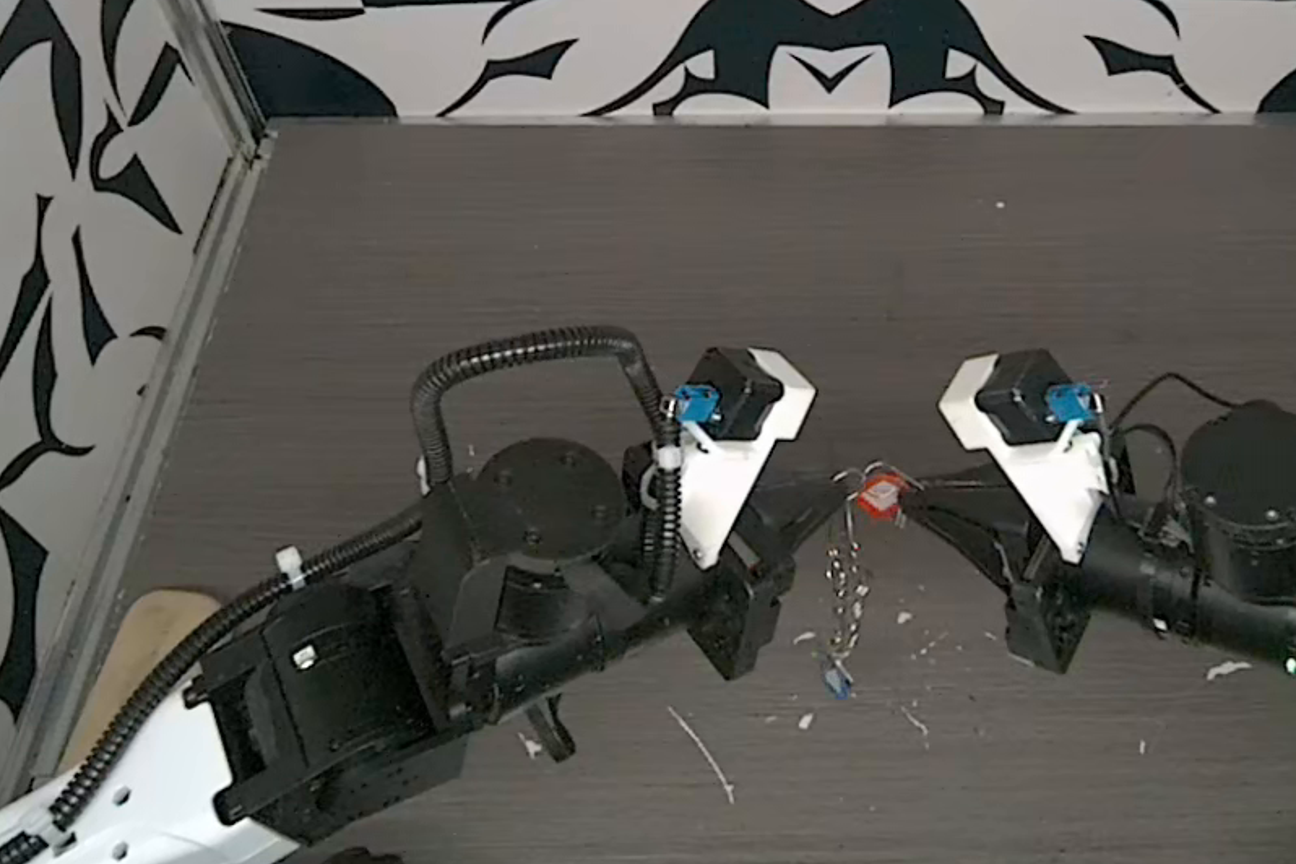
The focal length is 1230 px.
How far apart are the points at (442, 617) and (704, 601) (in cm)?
13.2
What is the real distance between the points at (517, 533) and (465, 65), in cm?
86.0
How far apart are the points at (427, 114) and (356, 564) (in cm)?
84.4
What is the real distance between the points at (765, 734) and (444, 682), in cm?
44.4
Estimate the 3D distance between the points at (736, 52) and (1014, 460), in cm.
76.9
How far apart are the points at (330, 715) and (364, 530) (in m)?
0.074
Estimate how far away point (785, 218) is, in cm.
119.2
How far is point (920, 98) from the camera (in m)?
1.255
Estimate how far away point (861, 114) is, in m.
1.273
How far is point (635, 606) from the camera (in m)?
0.519
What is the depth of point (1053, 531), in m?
0.527
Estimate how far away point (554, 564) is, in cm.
43.7
